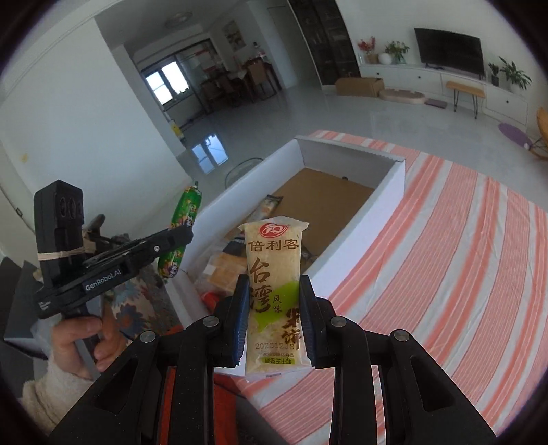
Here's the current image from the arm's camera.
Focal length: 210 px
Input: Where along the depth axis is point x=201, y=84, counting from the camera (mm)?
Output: Looks like 4050 mm.
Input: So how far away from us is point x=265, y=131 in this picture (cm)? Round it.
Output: Point x=265, y=131 sits about 233 cm away.
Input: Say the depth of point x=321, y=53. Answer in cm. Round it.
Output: Depth: 239 cm.
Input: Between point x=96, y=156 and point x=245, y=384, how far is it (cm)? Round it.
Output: 198 cm or so.
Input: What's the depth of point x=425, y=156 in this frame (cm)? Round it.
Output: 45 cm, roughly.
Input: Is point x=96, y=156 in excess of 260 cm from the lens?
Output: No
